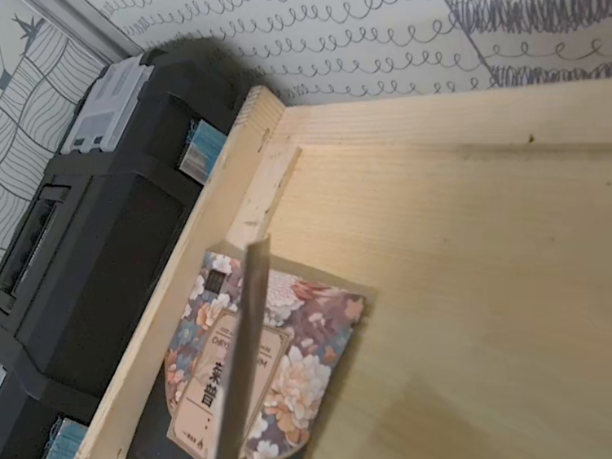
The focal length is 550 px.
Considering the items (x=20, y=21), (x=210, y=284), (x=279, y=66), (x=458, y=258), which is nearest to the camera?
(x=458, y=258)

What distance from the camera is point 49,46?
56.0 centimetres

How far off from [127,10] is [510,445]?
522 millimetres

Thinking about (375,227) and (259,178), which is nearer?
(375,227)

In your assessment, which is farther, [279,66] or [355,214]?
[279,66]

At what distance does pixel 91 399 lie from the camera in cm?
40.1

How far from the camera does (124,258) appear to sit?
42.1 cm

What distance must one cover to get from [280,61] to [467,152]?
33.3 centimetres

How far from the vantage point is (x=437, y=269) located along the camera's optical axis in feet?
0.55

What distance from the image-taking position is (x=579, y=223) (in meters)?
0.15

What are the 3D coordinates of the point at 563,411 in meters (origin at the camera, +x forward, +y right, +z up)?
(0.132, 0.054, -0.037)

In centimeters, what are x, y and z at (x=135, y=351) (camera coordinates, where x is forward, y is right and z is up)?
(20.7, -6.9, -4.5)

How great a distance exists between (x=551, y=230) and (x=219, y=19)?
382mm

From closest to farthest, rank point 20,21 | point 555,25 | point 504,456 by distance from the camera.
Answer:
point 504,456, point 555,25, point 20,21

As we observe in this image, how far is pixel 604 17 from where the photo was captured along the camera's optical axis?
0.998ft

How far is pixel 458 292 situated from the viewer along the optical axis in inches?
6.35

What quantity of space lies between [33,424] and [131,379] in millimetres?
233

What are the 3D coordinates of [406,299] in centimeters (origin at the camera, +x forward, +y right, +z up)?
(16.9, 2.7, -1.9)

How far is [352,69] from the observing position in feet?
1.46

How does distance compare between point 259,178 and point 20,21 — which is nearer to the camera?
point 259,178

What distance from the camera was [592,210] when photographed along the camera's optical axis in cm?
15.1

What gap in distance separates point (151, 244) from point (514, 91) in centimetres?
32.3
